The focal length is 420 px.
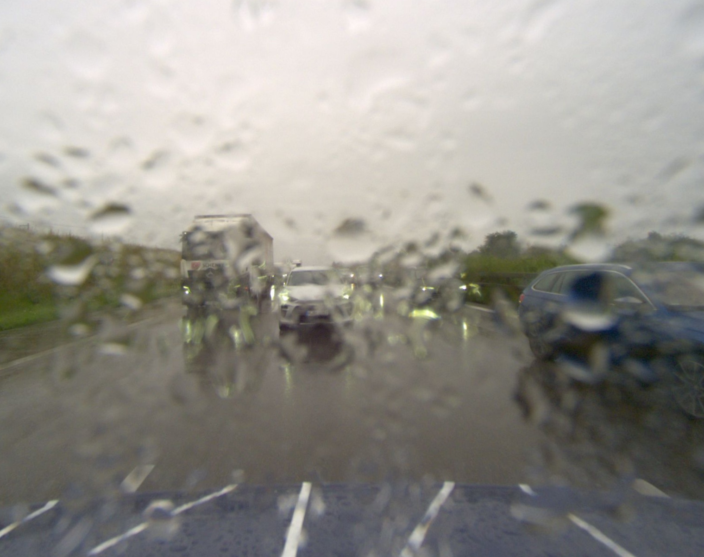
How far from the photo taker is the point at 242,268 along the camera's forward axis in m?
16.0

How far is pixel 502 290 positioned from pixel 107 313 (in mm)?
16372

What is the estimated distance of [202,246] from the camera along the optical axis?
17042mm

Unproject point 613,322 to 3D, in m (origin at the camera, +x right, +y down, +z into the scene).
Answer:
(3.00, 0.50, 5.29)

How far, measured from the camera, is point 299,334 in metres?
9.81

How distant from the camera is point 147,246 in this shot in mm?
43321

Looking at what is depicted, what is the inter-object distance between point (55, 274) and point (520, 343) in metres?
23.2

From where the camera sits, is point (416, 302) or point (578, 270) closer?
point (578, 270)

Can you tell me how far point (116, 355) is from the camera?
8.22m

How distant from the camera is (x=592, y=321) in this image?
5.57 m

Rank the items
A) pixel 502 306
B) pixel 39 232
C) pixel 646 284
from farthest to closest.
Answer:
pixel 39 232 > pixel 502 306 > pixel 646 284

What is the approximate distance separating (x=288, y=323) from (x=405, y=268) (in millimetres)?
25864

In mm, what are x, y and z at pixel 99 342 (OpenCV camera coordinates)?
(-6235, 1549, 9733)

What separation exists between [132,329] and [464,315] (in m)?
10.1

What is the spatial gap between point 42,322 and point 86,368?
328 inches

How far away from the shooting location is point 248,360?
7.52 m

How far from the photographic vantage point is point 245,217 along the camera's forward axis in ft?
60.9

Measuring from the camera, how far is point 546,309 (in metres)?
6.70

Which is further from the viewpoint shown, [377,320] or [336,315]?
[377,320]

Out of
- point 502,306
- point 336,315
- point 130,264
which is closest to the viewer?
point 336,315

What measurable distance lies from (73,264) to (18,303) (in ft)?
29.4

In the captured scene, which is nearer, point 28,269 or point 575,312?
point 575,312

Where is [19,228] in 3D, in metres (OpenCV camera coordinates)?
(-20.41, -3.06, 23.67)
